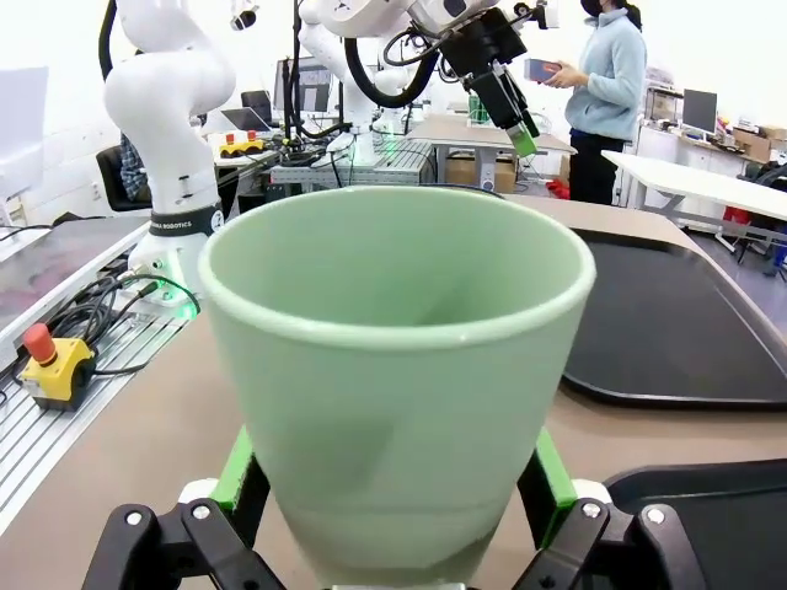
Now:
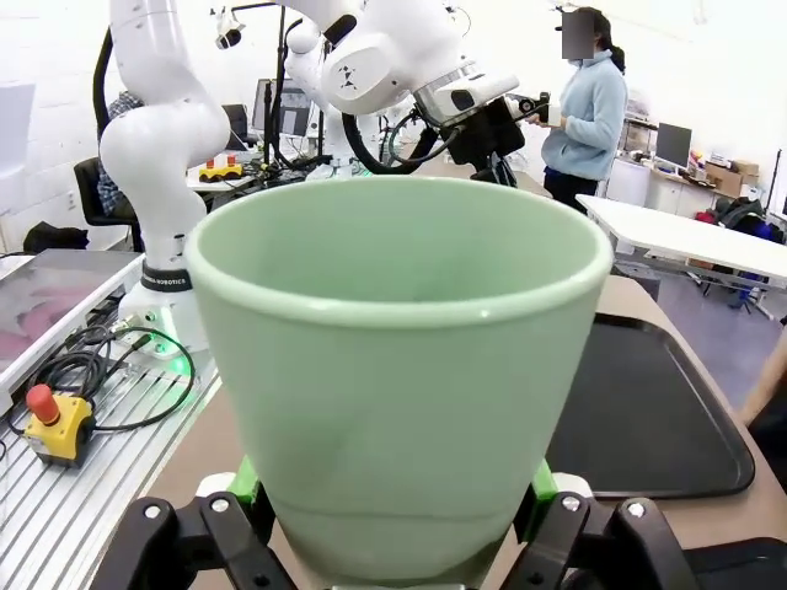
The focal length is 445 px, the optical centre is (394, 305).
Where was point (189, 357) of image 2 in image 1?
[197, 303]
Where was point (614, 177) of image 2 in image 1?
[642, 143]
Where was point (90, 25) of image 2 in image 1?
hidden
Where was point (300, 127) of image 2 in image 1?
[321, 102]
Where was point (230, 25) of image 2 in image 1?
[244, 6]
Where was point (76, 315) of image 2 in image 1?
[87, 271]
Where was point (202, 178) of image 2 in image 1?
[223, 154]
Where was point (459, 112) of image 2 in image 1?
[453, 19]
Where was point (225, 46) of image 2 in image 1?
[240, 27]
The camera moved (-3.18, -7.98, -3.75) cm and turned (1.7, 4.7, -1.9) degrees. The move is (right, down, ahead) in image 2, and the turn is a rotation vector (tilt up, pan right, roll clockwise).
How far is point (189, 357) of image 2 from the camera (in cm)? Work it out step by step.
Match in image 1: (197, 303)
Lens distortion: too large to triangulate
Estimated depth ≈ 65.4 cm
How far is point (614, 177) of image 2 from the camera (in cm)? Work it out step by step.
Match in image 1: (642, 143)
Lens distortion: too large to triangulate
Estimated depth ≈ 355.8 cm
